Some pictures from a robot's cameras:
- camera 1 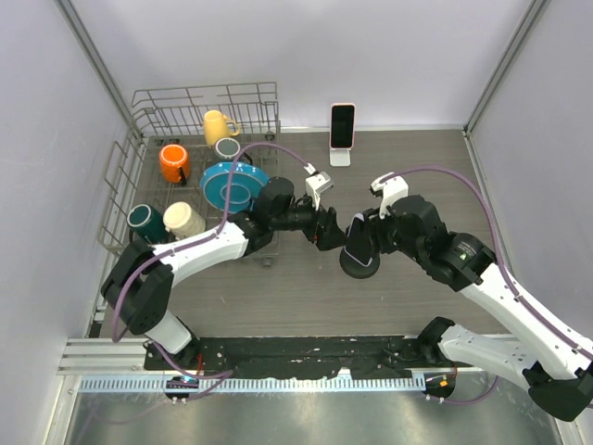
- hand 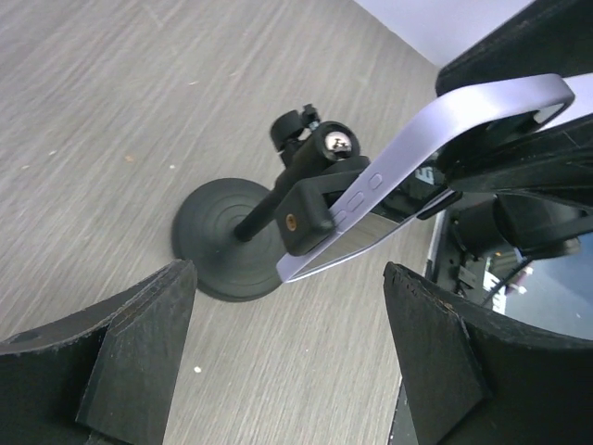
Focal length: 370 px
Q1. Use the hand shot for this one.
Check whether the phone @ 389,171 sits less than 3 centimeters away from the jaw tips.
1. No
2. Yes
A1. 1

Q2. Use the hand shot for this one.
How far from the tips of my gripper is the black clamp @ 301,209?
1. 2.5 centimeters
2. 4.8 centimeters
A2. 1

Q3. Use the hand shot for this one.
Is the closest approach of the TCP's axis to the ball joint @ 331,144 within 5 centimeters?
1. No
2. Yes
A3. 2

